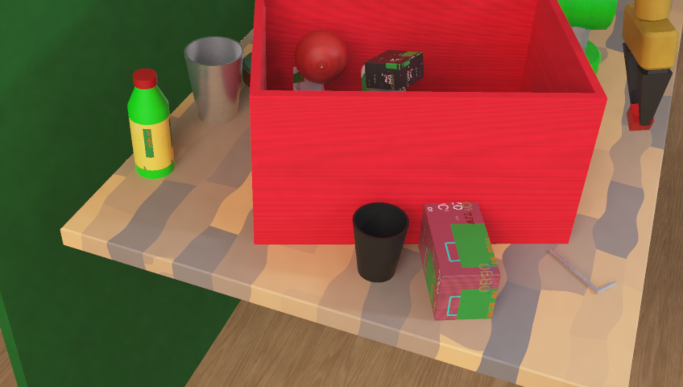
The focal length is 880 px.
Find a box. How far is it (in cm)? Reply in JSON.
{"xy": [394, 69], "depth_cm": 106.5}
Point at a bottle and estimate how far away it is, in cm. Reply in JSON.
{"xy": [151, 126], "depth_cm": 114.6}
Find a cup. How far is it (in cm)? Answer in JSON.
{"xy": [215, 80], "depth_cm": 124.5}
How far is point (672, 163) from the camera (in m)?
2.727
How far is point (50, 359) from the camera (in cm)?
140.5
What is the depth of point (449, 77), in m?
1.304
